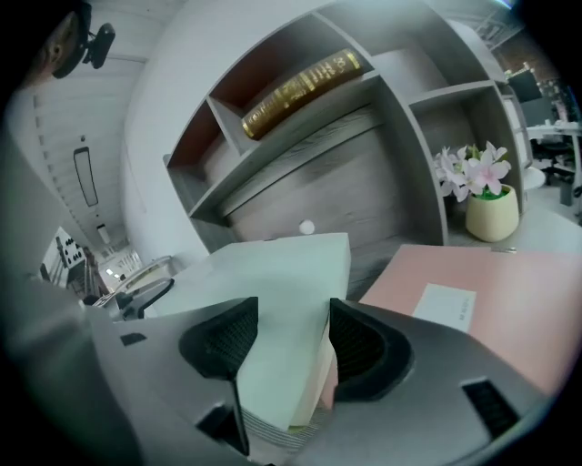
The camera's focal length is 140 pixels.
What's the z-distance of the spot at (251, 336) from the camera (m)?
0.082

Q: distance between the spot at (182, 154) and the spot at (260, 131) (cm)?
37.5

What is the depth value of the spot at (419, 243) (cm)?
24.7

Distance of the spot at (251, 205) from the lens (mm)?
452

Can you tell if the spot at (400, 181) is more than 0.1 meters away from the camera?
yes

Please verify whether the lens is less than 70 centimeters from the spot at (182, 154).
yes

